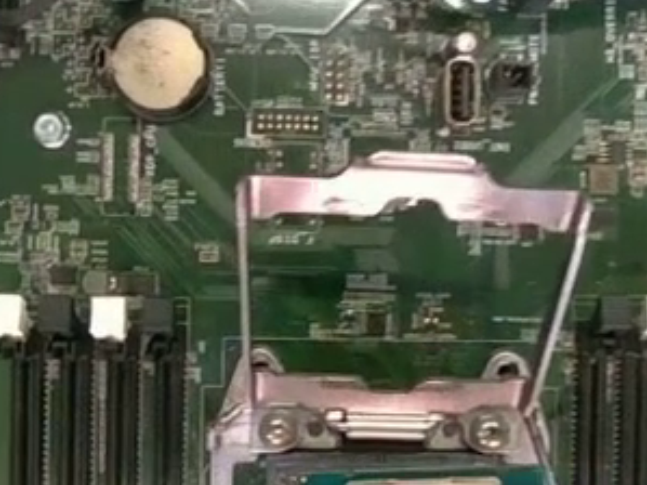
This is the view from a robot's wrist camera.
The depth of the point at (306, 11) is 19.3 cm.
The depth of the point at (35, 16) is 19.2 cm.
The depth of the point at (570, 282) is 18.8 cm.
